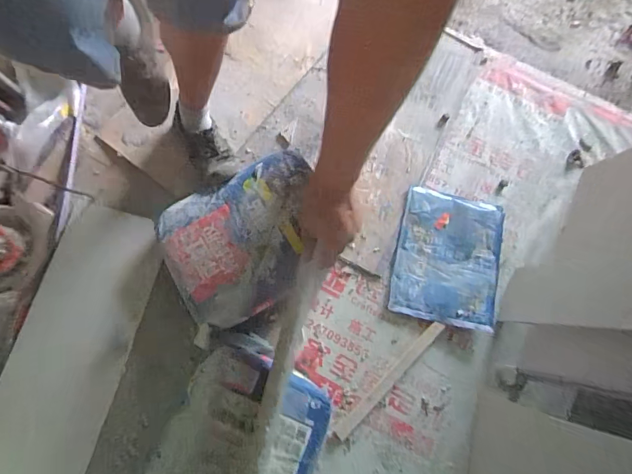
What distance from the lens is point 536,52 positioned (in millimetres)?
1288

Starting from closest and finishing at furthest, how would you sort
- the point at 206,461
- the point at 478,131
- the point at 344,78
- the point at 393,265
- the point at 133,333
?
the point at 344,78 < the point at 206,461 < the point at 133,333 < the point at 393,265 < the point at 478,131

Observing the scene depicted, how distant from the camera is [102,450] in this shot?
2.659 ft

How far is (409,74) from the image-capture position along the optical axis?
0.335 meters

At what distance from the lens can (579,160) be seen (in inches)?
43.59

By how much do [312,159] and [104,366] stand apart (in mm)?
727

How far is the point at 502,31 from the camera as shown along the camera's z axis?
4.392 feet

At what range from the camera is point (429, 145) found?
1112mm

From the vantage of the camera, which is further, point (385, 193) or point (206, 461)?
point (385, 193)

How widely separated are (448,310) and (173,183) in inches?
29.14

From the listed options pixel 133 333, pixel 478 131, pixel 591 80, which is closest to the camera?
pixel 133 333

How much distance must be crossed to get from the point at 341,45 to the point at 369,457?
2.750ft

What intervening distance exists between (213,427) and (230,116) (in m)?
0.762

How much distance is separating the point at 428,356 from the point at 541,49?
3.386ft

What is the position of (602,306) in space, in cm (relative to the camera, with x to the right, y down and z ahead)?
(61.9, 15.2, 90.9)

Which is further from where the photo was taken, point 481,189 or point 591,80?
point 591,80

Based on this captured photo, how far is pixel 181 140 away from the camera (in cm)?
98.4

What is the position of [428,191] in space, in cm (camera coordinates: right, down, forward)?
(29.2, -12.0, 106.1)

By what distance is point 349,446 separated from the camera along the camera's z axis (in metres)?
0.865

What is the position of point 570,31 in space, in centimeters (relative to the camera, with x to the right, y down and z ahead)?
(81.5, -66.2, 134.6)

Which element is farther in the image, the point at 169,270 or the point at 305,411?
the point at 169,270

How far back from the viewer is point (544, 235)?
3.502 feet

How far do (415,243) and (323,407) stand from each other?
458 millimetres
